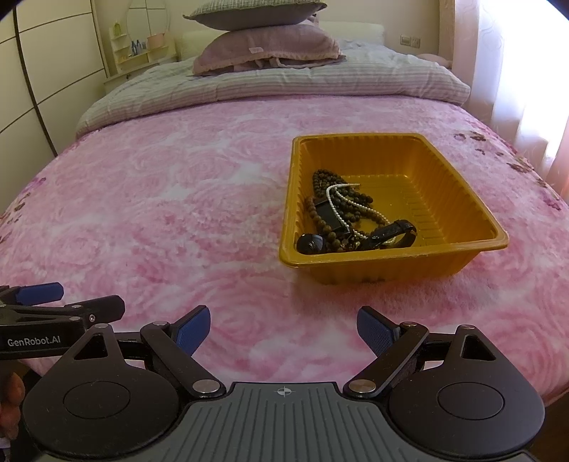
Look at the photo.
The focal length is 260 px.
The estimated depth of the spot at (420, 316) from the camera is 0.205m.
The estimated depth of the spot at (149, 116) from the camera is 0.743m.
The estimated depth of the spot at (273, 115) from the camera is 0.614m.
